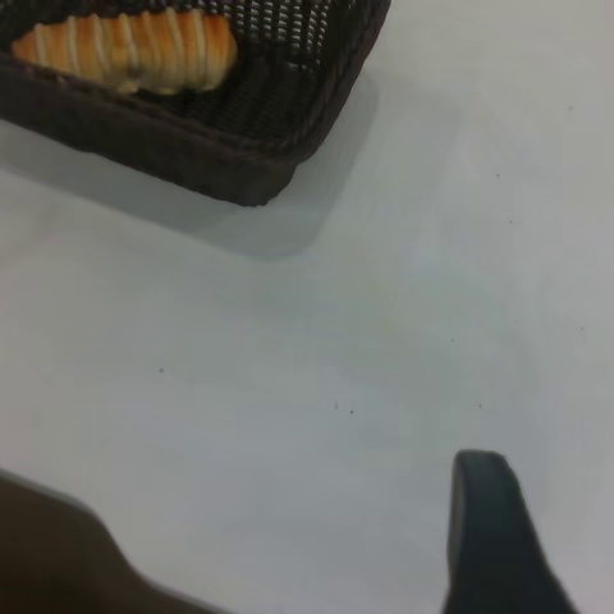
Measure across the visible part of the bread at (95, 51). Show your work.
Physical span ≈ 15.1 cm
Edges: (12, 51), (236, 51)
Span in pixels = 236 − 12 = 224 px
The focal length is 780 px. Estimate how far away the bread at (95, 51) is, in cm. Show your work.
Distance from the camera = focal length × physical span / span in pixels = 780 × 15.1 / 224 = 52.6 cm
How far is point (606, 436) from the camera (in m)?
0.472
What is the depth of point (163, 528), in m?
0.425
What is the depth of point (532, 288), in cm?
52.4
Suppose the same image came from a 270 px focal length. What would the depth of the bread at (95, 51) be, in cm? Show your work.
Distance from the camera = focal length × physical span / span in pixels = 270 × 15.1 / 224 = 18.2 cm
